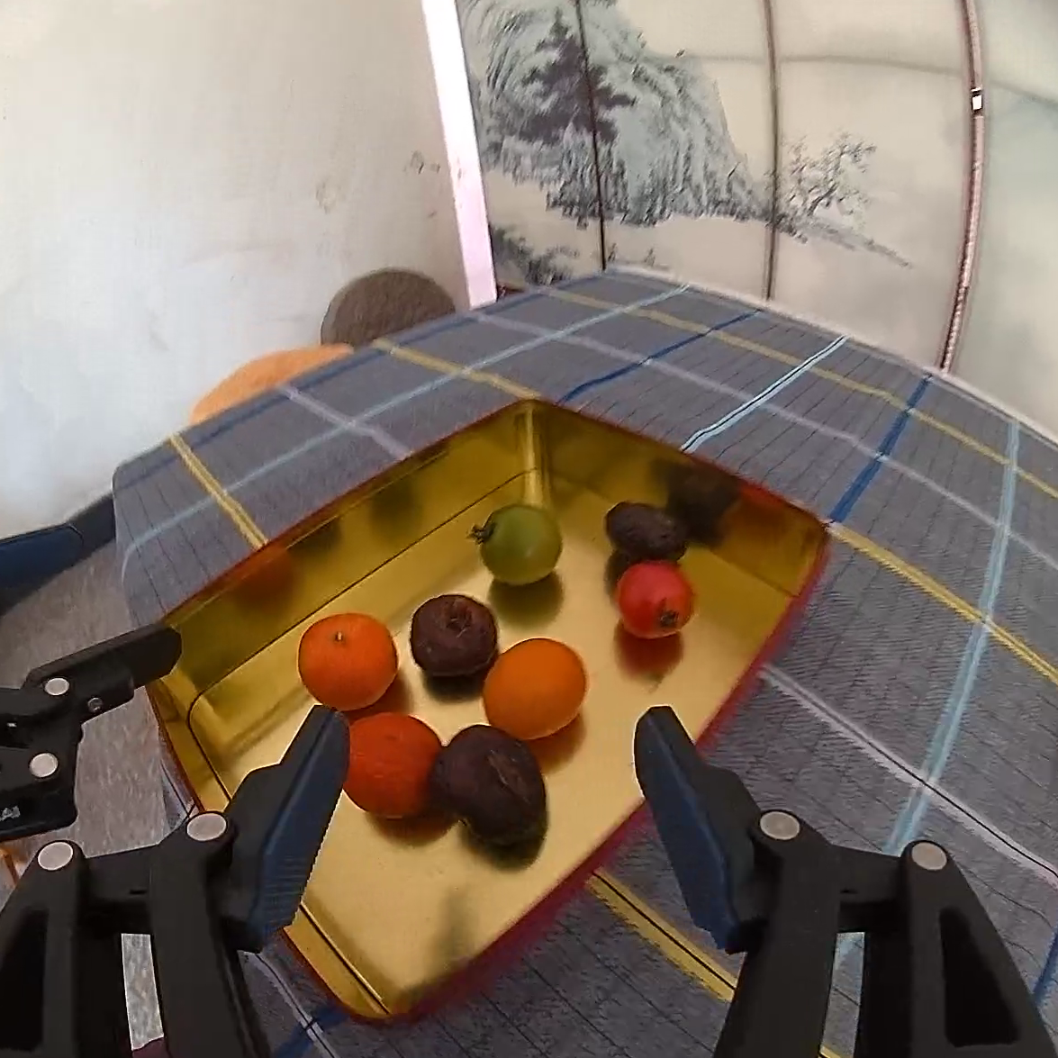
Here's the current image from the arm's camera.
Prompt: Which should a helper touch first if told to work through the objects from right to left in this photo, the dark brown fruit at pixel (451, 634) or the red fruit at pixel (656, 597)?
Response: the red fruit

Prompt: Is it untrue that the dark brown fruit at pixel (451, 634) is not right of the red fruit at pixel (656, 597)?
Response: no

